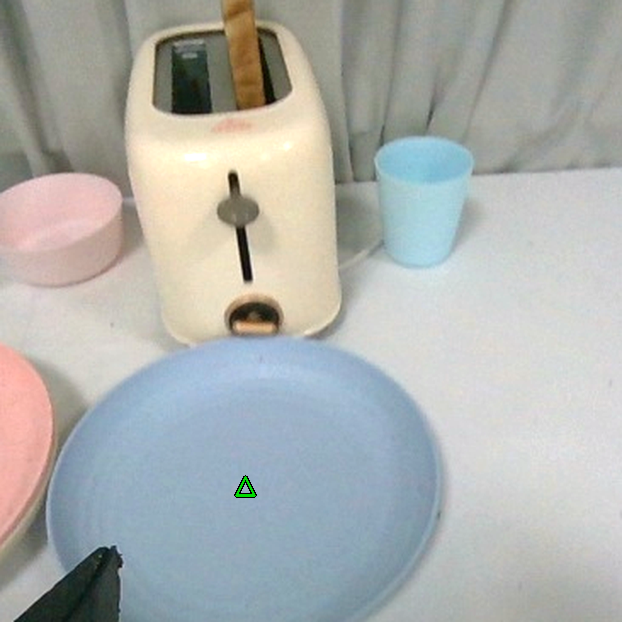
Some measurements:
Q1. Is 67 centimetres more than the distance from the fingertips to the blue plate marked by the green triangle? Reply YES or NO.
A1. YES.

